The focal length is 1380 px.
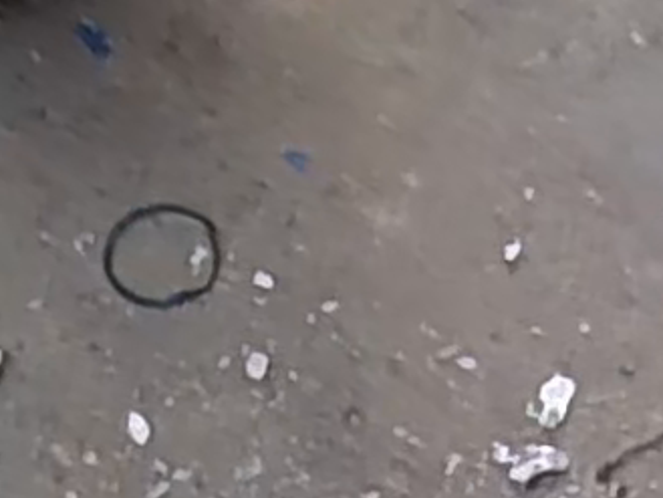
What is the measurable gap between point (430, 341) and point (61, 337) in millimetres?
142

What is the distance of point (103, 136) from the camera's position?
21.26 inches

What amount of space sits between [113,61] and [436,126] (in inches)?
5.02

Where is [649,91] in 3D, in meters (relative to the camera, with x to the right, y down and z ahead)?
(0.128, -0.063, 0.549)

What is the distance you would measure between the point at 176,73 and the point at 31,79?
0.055 meters

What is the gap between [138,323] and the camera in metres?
0.540

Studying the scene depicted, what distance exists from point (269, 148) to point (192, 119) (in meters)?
0.031

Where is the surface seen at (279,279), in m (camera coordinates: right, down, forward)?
(-0.020, 0.012, 0.541)

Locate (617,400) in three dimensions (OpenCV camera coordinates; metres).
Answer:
(0.115, 0.061, 0.548)

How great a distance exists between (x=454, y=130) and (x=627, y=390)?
0.126 meters

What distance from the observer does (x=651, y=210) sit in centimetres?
54.9

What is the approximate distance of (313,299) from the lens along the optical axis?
54.1 centimetres

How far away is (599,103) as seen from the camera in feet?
1.800

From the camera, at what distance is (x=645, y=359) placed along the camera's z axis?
1.800ft

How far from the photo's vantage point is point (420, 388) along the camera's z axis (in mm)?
543

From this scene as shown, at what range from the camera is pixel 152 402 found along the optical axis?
53.9 cm

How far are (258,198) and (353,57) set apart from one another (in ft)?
0.218

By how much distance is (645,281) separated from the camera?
21.60 inches
